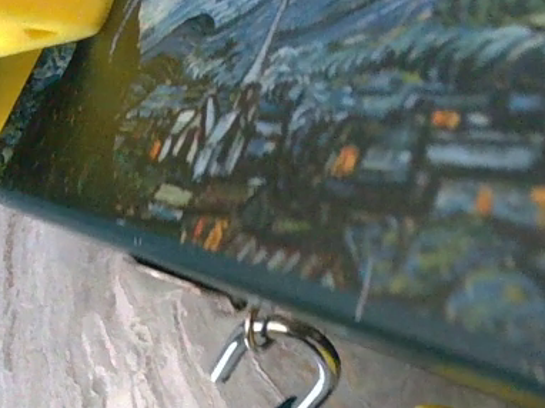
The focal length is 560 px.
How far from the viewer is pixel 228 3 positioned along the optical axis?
8.4cm

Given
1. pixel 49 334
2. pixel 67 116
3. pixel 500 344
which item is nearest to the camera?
pixel 500 344

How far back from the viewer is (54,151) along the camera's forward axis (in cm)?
10.8

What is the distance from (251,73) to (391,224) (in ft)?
0.107

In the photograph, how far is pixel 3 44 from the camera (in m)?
0.119

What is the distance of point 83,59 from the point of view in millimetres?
120

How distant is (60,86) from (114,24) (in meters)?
0.019

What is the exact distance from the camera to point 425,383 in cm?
11.8

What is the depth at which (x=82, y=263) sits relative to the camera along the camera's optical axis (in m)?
0.245

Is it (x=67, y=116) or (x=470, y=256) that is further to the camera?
(x=67, y=116)

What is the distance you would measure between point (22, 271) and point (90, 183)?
226 mm

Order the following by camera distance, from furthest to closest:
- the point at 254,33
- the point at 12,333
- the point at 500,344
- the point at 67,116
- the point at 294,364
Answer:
1. the point at 12,333
2. the point at 294,364
3. the point at 67,116
4. the point at 254,33
5. the point at 500,344

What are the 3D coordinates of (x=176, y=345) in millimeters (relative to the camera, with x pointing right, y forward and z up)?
(-31, 177, -46)

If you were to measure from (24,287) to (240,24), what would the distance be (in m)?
0.242

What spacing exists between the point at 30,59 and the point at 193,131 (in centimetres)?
12.4

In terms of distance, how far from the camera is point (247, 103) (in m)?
0.069

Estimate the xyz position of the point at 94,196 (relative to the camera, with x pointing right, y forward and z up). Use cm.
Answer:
(-2.8, 8.7, 0.1)

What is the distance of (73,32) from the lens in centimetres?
12.0

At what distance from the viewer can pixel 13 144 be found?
0.126m

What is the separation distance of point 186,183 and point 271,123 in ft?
0.047

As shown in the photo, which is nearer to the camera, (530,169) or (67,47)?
(530,169)

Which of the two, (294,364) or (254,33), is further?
(294,364)

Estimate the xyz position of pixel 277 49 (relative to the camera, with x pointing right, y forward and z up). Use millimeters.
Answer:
(1, 69, 19)
